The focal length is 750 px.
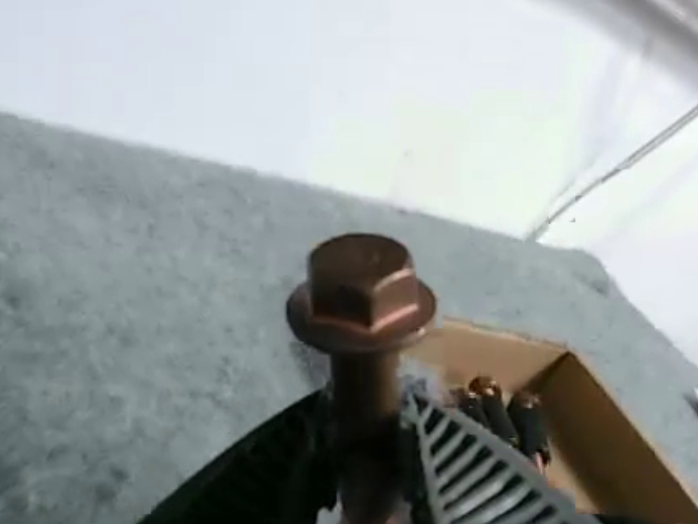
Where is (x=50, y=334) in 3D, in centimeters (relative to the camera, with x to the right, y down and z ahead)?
(-11.2, 2.7, 28.9)

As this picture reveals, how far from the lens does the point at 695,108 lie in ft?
2.43

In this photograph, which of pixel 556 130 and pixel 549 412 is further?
pixel 556 130

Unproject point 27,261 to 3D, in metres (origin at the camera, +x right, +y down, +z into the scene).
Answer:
(-0.131, 0.000, 0.316)

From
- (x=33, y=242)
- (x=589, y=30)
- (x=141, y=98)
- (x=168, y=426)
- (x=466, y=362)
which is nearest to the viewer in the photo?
(x=168, y=426)

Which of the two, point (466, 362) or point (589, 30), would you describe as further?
point (589, 30)

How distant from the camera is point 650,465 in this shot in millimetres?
377

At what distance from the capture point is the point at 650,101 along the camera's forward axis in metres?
0.71

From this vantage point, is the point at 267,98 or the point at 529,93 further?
the point at 529,93

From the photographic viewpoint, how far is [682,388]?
1.868ft

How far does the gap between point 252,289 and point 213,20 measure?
189 millimetres

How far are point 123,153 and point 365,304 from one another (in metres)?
0.35

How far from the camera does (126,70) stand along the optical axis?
18.27 inches

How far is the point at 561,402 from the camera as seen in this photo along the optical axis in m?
0.43

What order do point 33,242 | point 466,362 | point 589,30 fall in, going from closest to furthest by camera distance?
1. point 33,242
2. point 466,362
3. point 589,30

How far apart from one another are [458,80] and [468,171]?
9.2cm

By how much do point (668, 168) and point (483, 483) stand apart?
772mm

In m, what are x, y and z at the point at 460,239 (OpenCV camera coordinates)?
(0.090, -0.018, 0.601)

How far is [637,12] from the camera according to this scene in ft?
2.08

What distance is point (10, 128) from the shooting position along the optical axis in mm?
390

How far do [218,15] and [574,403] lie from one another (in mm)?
315

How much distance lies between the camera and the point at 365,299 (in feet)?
0.32

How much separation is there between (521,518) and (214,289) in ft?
0.94
